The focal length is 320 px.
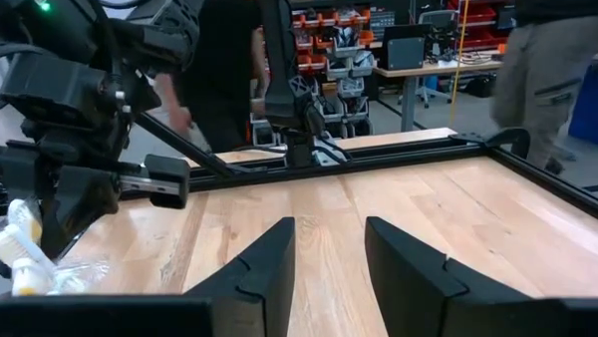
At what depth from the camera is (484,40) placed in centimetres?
453.5

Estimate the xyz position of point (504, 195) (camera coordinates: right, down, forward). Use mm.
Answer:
(315, 42, 491)

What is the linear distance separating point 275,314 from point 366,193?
0.479 m

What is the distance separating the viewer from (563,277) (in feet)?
1.112

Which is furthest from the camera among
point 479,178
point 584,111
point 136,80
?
point 584,111

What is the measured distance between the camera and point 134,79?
1.009 ft

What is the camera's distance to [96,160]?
0.244m

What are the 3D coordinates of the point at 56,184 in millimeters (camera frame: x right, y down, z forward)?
(-184, 13, 242)

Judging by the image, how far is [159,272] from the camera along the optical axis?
1.297ft

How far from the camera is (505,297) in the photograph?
0.187ft

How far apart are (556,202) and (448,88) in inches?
163.94

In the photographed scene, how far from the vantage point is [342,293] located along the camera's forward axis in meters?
0.343

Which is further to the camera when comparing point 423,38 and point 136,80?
point 423,38

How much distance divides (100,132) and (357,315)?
280 mm

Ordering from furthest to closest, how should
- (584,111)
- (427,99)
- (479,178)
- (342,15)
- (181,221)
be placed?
(427,99), (584,111), (342,15), (479,178), (181,221)

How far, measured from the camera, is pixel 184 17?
34.1 centimetres

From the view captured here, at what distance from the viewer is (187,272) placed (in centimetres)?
39.1

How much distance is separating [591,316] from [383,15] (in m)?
5.039

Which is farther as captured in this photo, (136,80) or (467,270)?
(136,80)

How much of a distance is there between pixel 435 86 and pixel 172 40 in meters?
4.564

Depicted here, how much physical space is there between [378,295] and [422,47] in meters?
2.301

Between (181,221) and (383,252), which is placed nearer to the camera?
(383,252)

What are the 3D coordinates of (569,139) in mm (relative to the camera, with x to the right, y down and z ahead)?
(2319, -251, 2753)
